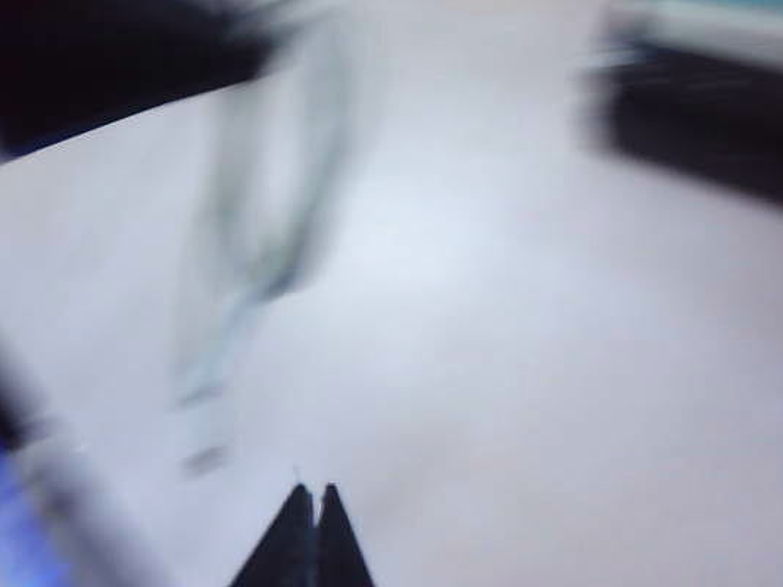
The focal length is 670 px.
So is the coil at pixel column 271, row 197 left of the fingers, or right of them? left
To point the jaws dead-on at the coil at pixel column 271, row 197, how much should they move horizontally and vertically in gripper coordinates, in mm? left 76 and down 139
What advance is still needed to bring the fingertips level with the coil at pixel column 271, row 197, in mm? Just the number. 341
